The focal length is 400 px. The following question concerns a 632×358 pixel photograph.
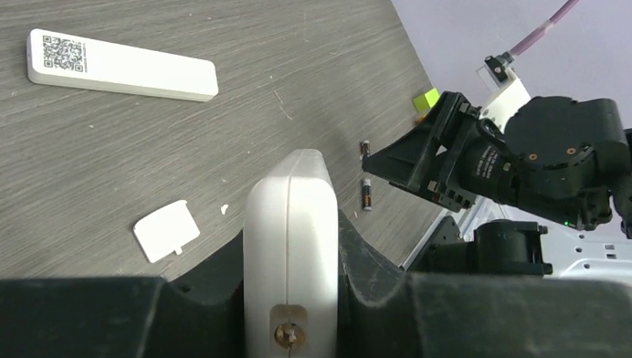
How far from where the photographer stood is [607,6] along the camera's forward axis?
564mm

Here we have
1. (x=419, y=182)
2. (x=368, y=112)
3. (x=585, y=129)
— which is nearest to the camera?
(x=585, y=129)

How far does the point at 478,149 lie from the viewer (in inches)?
14.37

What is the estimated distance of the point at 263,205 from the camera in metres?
0.072

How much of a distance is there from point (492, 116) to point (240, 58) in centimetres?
26.7

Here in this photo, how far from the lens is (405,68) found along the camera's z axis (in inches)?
26.85

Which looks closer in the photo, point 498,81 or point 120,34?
point 120,34

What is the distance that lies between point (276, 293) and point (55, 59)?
0.295 meters

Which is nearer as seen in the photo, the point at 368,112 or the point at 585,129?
the point at 585,129

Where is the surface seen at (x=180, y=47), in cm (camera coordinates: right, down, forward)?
(-13.3, -12.9, 37.8)

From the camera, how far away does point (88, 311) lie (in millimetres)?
32

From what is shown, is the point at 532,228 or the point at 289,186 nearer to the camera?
the point at 289,186

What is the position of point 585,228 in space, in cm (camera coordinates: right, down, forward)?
(22.0, 4.0, 32.6)

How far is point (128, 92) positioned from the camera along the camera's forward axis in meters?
0.326

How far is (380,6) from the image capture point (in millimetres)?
677

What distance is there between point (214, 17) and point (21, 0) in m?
0.176

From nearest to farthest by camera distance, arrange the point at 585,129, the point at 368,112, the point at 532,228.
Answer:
the point at 585,129 → the point at 532,228 → the point at 368,112

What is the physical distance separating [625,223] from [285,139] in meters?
0.312

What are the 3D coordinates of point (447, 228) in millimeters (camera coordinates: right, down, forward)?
(203, 77, 618)

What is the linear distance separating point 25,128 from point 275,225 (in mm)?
287

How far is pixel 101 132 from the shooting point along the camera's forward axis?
1.010 ft

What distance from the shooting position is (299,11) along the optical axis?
0.518 m

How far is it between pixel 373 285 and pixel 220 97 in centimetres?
35.3
